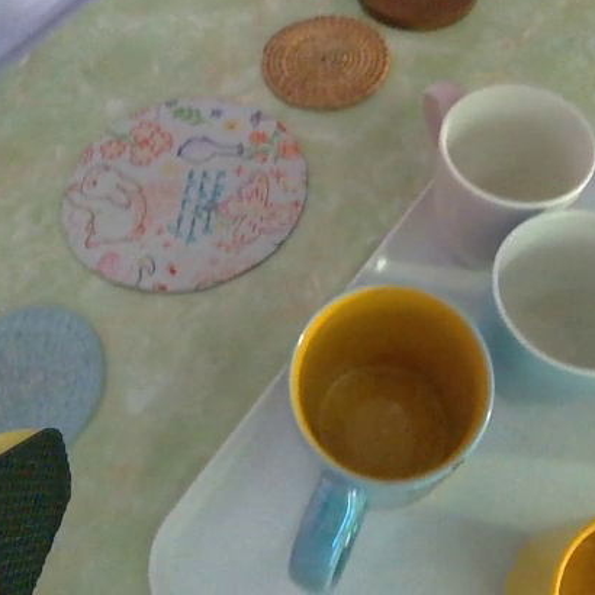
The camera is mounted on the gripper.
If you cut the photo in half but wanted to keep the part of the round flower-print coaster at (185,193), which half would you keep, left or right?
left
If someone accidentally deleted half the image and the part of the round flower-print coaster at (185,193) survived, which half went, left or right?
right
